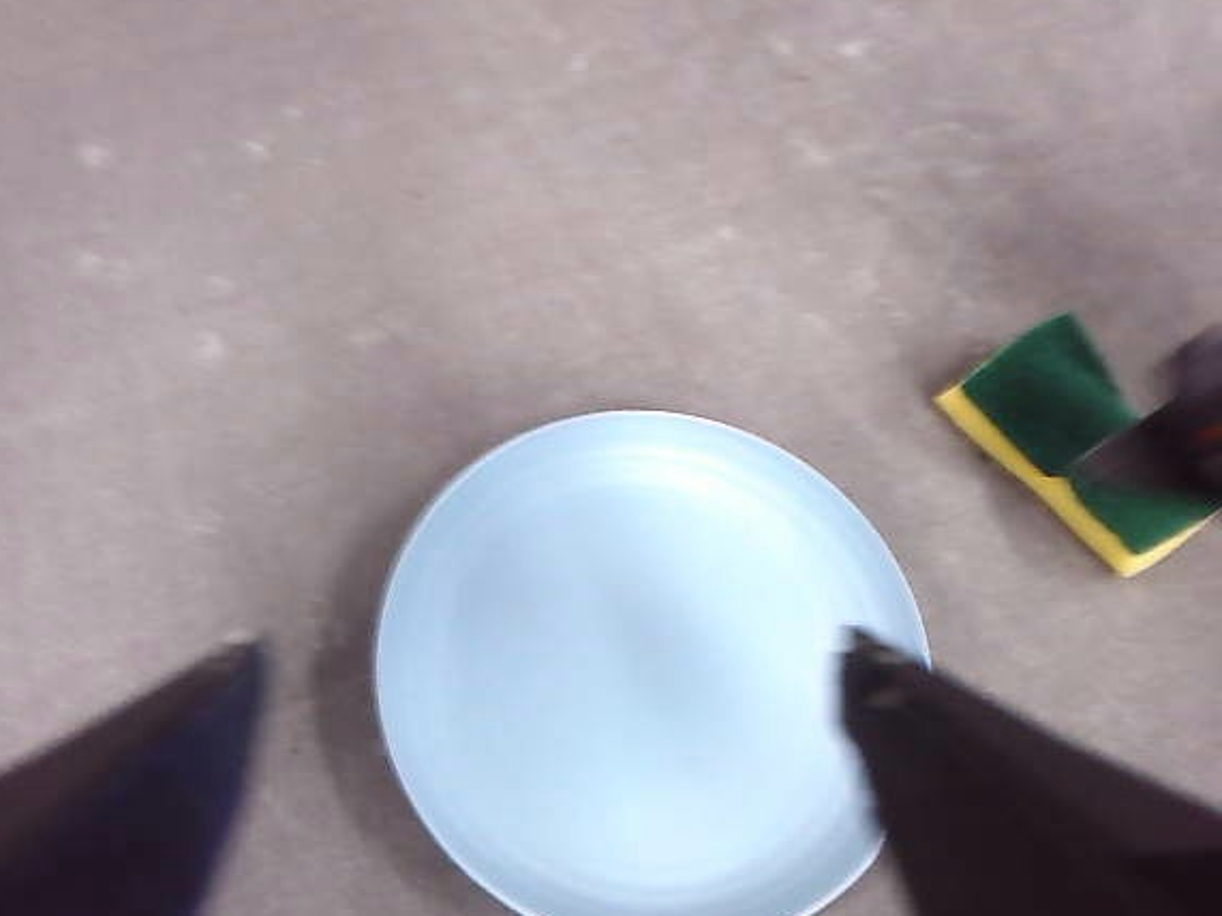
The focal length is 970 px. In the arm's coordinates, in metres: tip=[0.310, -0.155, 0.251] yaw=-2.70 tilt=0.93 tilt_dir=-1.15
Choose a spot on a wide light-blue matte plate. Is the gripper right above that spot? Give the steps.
Wide light-blue matte plate: pixel (619, 602)
Spot straight below the gripper: (544, 914)
Offset right in the image ≈ 0.031 m
Offset up in the image ≈ 0.115 m
Image right, in the arm's axes = (cos(yaw), sin(yaw)) = (cos(-2.70), sin(-2.70)) = (-0.904, -0.427)
Image up, in the arm's axes = (-sin(yaw), cos(yaw)) = (0.427, -0.904)
Move = offset right × image right + offset up × image up = 0.031 × (-0.904, -0.427) + 0.115 × (0.427, -0.904) = (0.021, -0.117) m
Target = tip + move = (0.310, -0.155) + (0.021, -0.117) = (0.331, -0.272) m
Length of the move = √(0.021² + (-0.117)²) = 0.119 m
Lined up (within 0.02 m)? 0.119 ≥ 0.02, so no
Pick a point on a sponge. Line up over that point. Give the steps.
Sponge: pixel (1043, 399)
Spot straight below the gripper: (544, 914)
Offset right in the image ≈ 0.212 m
Offset up in the image ≈ 0.196 m
Image right, in the arm's axes = (cos(yaw), sin(yaw)) = (cos(-2.70), sin(-2.70)) = (-0.904, -0.427)
Image up, in the arm's axes = (-sin(yaw), cos(yaw)) = (0.427, -0.904)
Move = offset right × image right + offset up × image up = 0.212 × (-0.904, -0.427) + 0.196 × (0.427, -0.904) = (-0.108, -0.268) m
Target = tip + move = (0.310, -0.155) + (-0.108, -0.268) = (0.202, -0.423) m
Length of the move = √((-0.108)² + (-0.268)²) = 0.289 m
Lined up before moving (within 0.02 m)? 0.289 ≥ 0.02, so no
